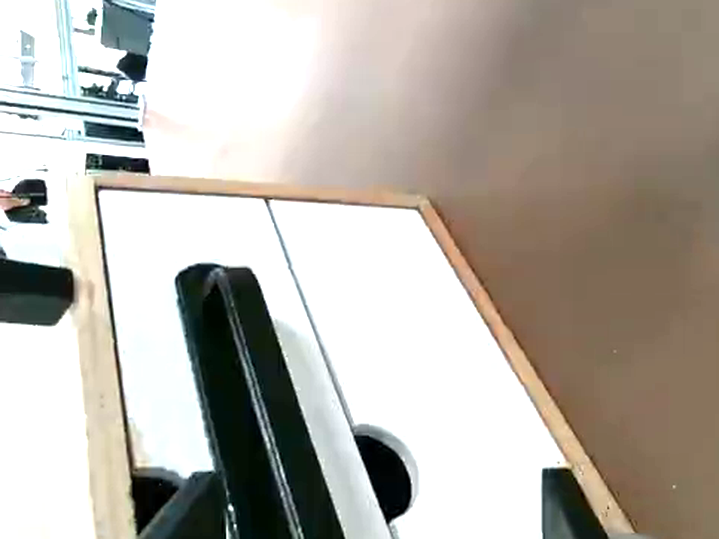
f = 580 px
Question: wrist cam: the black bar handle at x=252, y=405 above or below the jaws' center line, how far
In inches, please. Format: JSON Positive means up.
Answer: {"up_in": 0.2}

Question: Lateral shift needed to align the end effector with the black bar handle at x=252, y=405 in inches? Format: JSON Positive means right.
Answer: {"right_in": -1.9}

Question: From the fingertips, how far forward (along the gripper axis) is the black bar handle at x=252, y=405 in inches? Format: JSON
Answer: {"answer_in": 1.6}

